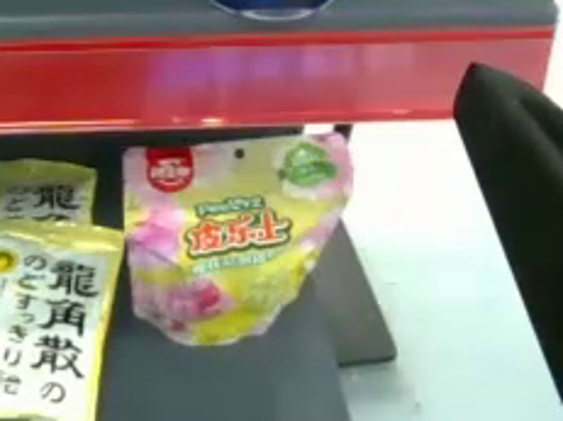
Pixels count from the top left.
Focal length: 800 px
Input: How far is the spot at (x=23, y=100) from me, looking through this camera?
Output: Somewhere near 12.4in.
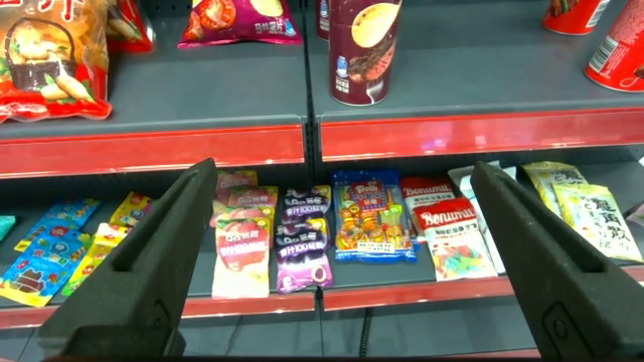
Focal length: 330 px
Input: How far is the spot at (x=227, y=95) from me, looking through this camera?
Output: Somewhere near 14.6in.
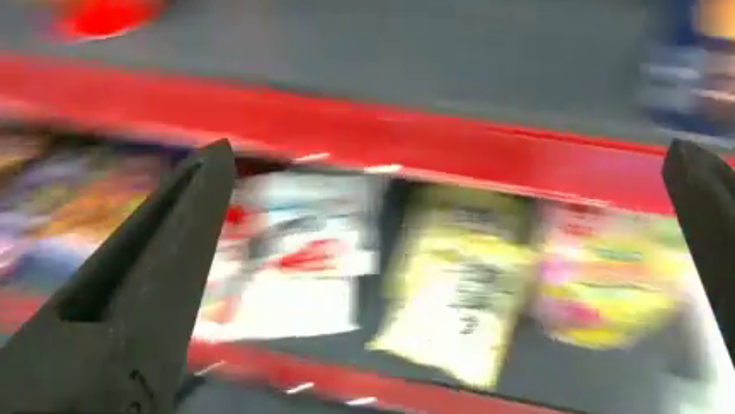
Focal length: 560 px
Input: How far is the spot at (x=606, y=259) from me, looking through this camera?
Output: Somewhere near 21.9in.
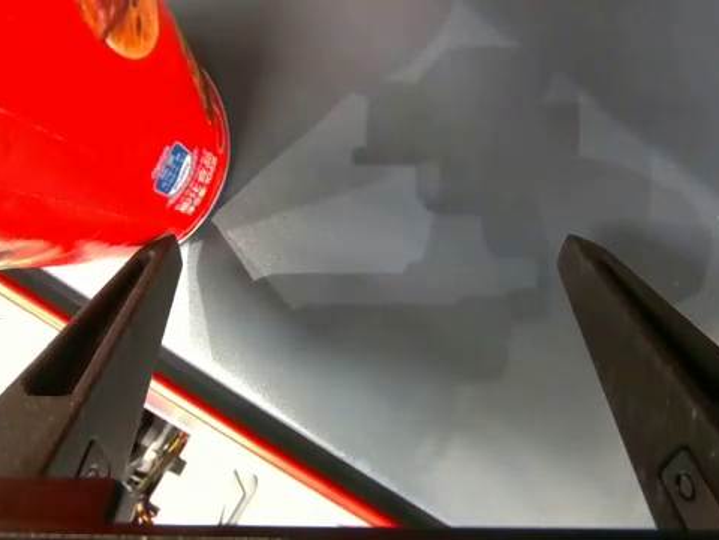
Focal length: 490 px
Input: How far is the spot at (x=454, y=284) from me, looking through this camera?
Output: Somewhere near 5.6in.
